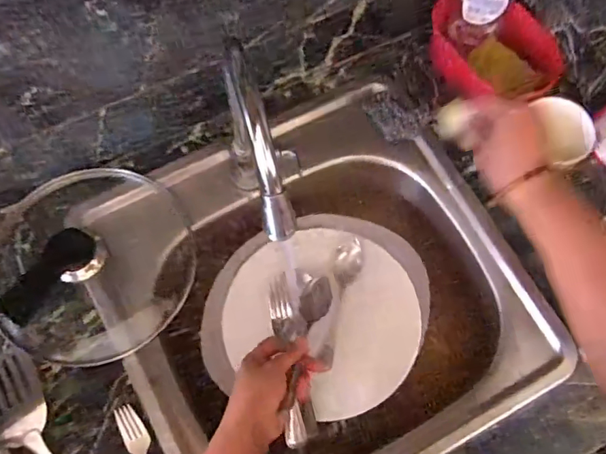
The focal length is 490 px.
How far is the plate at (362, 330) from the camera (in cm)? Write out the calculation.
Opposite edges: (202, 318), (429, 318)
True size ≈ 29.1 cm
Size in the image = 429 - 202 = 227 px
Distance from the camera = focal length × true size / size in the image = 490 × 29.1 / 227 = 62.8 cm
